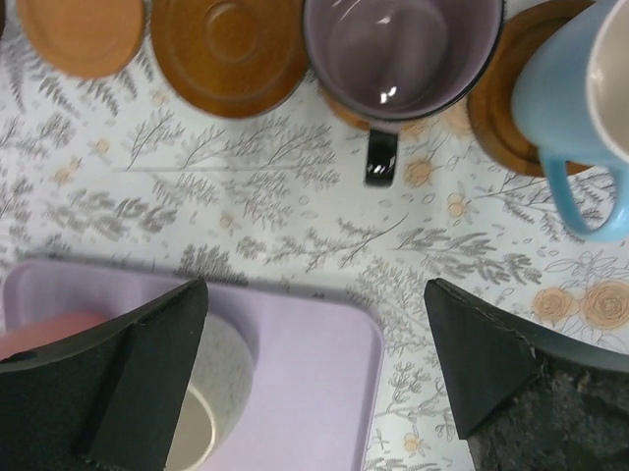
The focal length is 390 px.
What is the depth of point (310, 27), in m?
0.171
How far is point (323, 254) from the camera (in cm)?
29.0
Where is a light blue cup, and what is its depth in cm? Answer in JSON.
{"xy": [571, 93], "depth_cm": 16.3}
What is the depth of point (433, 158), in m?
0.269
